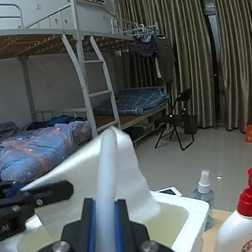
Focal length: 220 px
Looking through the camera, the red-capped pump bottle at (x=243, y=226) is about 0.20 meters away.
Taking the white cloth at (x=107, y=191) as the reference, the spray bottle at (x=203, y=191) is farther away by 0.24 meters.
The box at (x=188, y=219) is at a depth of 0.20 meters.
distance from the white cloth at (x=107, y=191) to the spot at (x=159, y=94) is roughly 3.39 meters
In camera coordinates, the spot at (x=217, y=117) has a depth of 3.47 meters.
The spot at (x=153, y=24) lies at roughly 3.44 meters from the camera.
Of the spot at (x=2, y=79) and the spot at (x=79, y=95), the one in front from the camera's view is the spot at (x=2, y=79).
